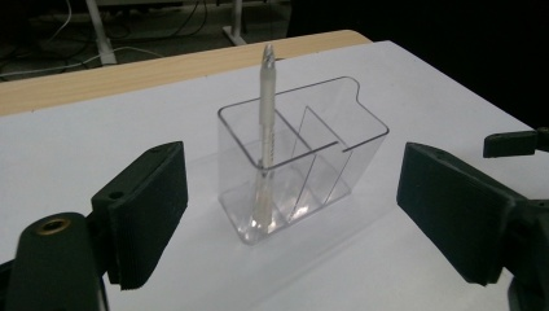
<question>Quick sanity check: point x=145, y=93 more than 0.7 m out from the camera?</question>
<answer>no</answer>
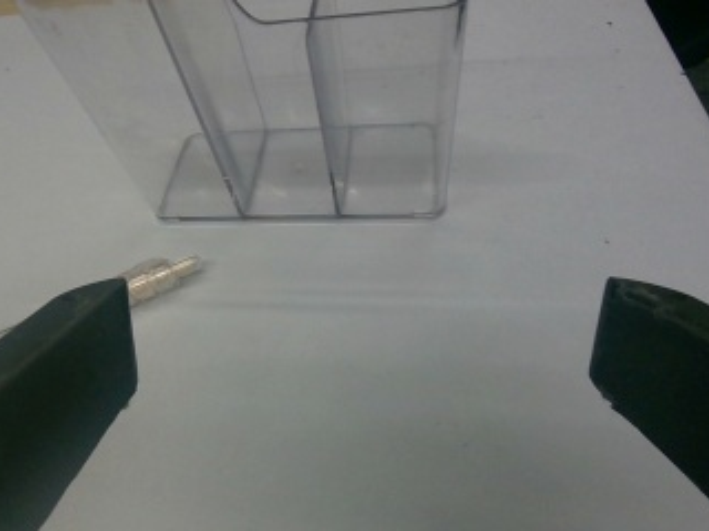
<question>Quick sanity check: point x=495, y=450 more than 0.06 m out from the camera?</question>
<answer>yes</answer>
